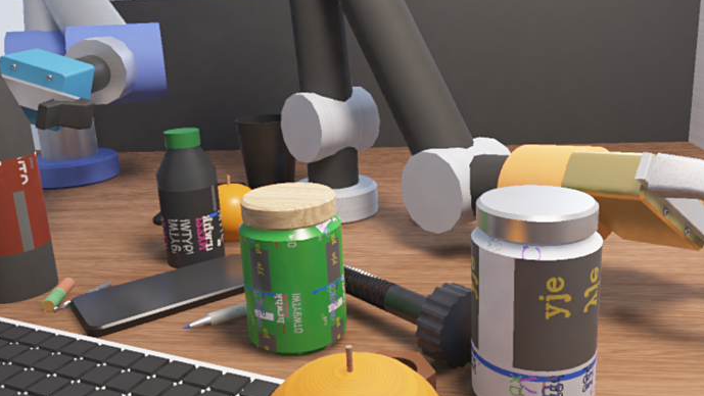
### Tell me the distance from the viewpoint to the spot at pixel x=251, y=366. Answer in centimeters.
38.7

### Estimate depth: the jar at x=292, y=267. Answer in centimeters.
37.4

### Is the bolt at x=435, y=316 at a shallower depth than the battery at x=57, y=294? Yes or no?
Yes.

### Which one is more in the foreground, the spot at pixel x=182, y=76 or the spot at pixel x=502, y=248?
spot at pixel x=502, y=248

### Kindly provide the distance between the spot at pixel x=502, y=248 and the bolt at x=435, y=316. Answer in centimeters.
7.8

